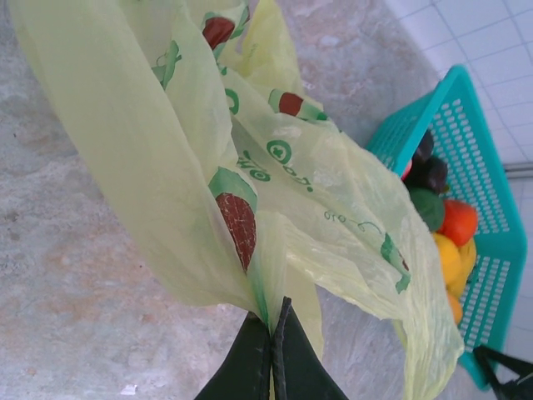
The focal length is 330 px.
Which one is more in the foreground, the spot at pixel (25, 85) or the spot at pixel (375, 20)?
It's the spot at pixel (25, 85).
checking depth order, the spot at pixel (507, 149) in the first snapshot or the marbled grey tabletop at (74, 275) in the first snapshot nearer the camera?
The marbled grey tabletop at (74, 275) in the first snapshot is closest.
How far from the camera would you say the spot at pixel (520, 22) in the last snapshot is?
Its depth is about 47.8 centimeters.
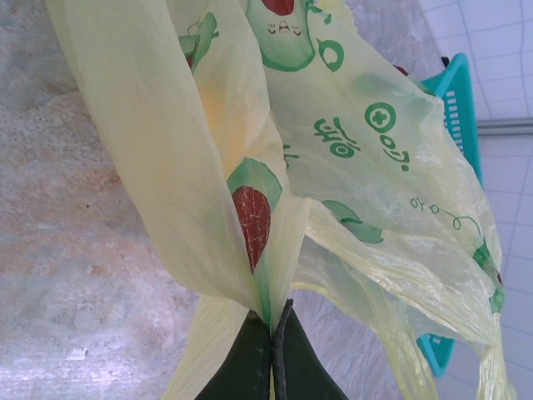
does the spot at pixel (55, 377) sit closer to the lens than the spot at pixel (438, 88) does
Yes.
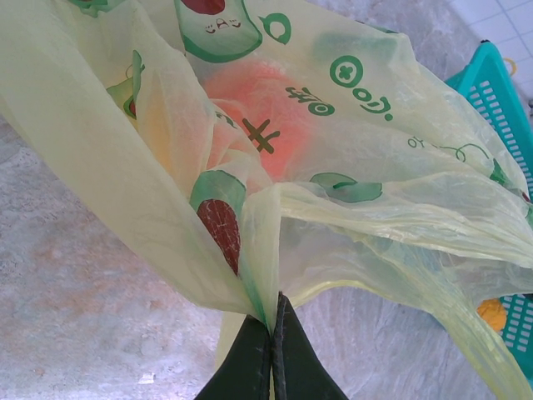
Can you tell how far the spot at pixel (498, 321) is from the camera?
That's 42.4 centimeters.
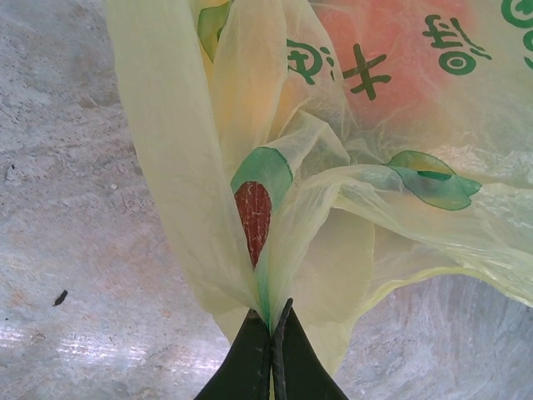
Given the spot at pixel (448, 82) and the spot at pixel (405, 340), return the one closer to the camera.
I'd say the spot at pixel (448, 82).
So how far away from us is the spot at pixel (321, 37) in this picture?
21.9 centimeters.
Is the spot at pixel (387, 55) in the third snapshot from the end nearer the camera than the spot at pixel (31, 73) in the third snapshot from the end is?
No.
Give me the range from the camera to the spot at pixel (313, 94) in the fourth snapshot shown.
I'd say 21.7 centimeters.
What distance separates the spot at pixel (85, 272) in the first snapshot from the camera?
The camera is 23.7 centimeters from the spot at pixel (85, 272) in the first snapshot.
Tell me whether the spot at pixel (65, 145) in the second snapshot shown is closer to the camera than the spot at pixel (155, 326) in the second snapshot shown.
Yes.
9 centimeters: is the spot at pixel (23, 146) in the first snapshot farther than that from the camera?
Yes.
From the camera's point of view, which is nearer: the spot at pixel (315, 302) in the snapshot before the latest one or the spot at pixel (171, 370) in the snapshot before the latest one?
The spot at pixel (171, 370) in the snapshot before the latest one is closer.
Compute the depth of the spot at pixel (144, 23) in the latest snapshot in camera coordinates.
Close to 18.6 centimeters.
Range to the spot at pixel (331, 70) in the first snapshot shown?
The camera is 40.3 centimeters from the spot at pixel (331, 70) in the first snapshot shown.
